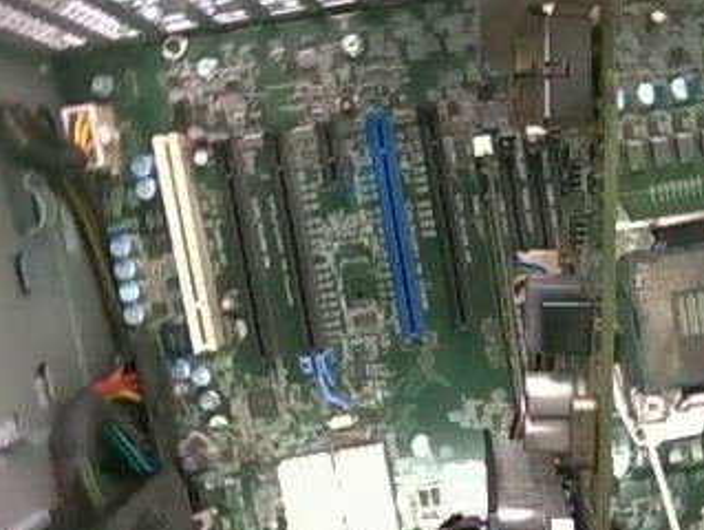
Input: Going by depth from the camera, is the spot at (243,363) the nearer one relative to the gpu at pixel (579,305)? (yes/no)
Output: No
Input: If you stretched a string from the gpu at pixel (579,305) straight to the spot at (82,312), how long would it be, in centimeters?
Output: 26.1
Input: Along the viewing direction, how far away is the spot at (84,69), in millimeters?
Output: 364
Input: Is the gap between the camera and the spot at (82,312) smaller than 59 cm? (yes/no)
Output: Yes
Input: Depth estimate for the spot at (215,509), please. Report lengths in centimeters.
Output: 37.2
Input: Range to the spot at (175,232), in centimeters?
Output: 35.2
